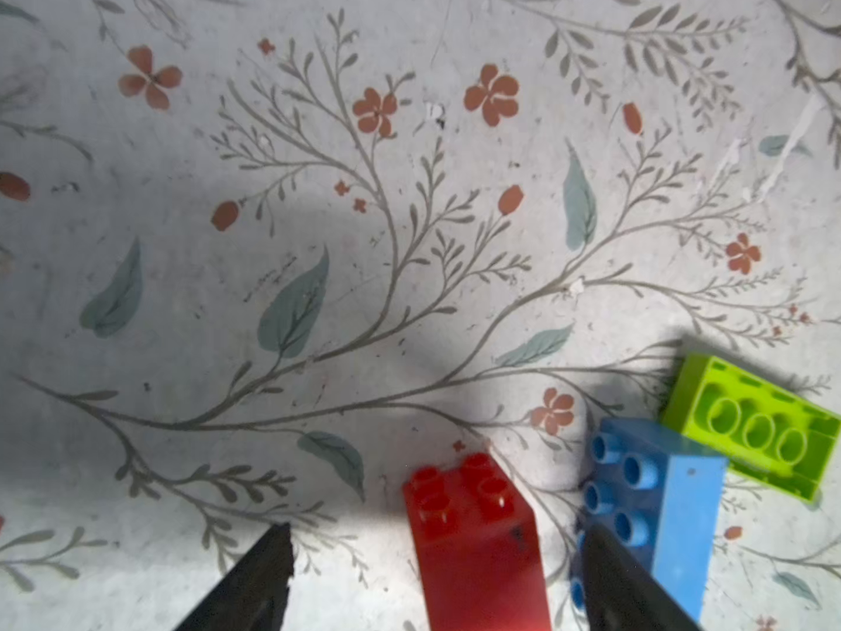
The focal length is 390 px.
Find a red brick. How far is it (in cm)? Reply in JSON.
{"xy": [474, 556], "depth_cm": 9.7}
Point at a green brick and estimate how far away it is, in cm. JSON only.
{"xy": [754, 426], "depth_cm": 14.0}
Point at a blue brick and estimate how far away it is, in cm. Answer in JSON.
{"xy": [662, 521], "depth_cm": 10.8}
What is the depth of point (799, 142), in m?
0.14
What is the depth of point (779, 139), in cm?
14.0
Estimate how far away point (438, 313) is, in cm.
12.2
